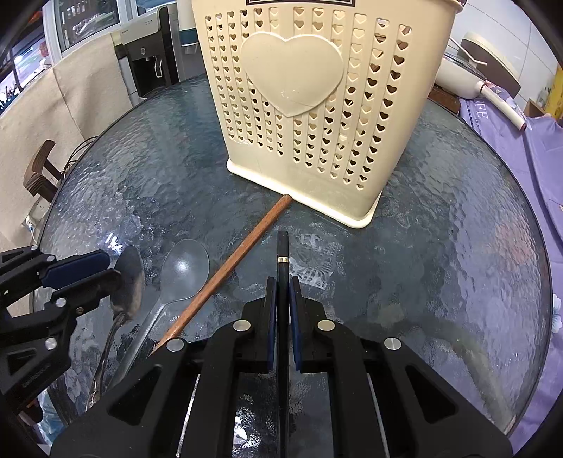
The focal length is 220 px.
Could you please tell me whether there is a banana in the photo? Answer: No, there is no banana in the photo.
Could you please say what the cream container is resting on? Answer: The cream container is resting on a dark table.
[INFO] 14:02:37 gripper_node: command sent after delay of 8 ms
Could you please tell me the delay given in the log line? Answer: 8 ms
Quick one: depth of the black chopstick at (282, 247)? Round it. Spell it out. Answer: Fourteen centimetres.
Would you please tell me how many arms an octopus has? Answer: An octopus has eight arms.
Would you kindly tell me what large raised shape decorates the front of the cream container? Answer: A heart
Depth comparison between the spot at pixel (230, 133) and the brown chopstick at (225, 271): which is farther? Answer: The spot at pixel (230, 133).
